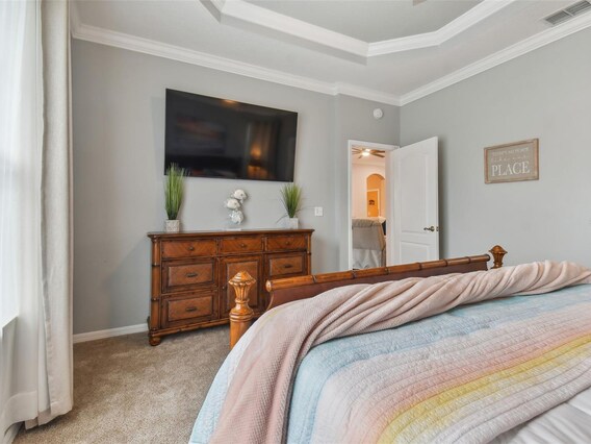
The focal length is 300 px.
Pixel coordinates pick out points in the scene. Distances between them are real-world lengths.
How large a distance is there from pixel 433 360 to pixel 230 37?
9.86 feet

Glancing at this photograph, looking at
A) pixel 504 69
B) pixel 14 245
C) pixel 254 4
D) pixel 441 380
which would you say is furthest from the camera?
pixel 504 69

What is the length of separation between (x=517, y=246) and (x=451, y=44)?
2.08 meters

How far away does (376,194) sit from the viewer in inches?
354

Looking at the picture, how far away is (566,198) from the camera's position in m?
2.62

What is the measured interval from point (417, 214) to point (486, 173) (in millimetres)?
843

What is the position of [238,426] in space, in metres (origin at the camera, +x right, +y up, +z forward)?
(-0.15, -0.56, 0.81)

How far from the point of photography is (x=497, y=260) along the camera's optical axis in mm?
2221

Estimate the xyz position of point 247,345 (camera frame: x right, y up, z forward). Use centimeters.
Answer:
(-17, -43, 103)

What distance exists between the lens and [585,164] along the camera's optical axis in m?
2.51

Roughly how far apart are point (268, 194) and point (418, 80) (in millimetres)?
2293

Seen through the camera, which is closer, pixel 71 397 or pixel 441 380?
pixel 441 380

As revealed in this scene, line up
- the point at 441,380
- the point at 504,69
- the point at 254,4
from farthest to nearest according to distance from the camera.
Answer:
1. the point at 504,69
2. the point at 254,4
3. the point at 441,380

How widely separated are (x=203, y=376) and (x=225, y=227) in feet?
4.94

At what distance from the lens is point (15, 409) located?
4.80 feet

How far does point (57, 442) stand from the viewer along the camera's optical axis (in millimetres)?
1453

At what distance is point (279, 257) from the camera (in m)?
2.97

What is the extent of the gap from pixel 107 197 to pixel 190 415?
6.59ft

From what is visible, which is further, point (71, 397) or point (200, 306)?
point (200, 306)

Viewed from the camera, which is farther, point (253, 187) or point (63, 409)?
point (253, 187)

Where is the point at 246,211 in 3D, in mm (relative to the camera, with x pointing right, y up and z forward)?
(-547, 120, 3271)

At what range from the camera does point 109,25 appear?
2.59 metres

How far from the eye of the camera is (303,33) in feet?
9.39
